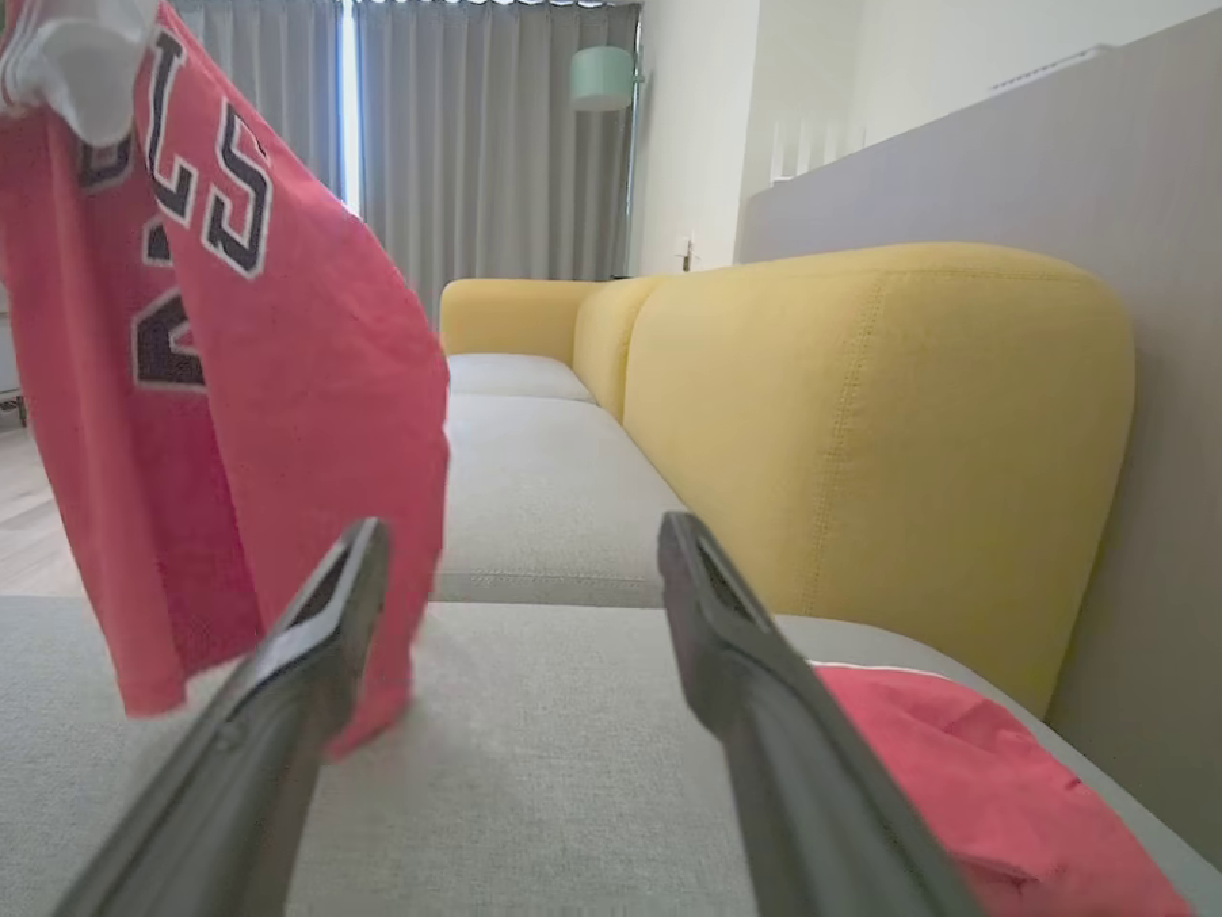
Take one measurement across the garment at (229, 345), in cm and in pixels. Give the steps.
Real size ≈ 17.5 cm
Edges: (30, 410), (405, 288)
Size in pixels = sqrt((405 - 30)^2 + (410 - 288)^2) = 394 px
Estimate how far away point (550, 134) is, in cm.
352.5
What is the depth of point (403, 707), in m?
0.37
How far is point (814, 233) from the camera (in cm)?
137.5
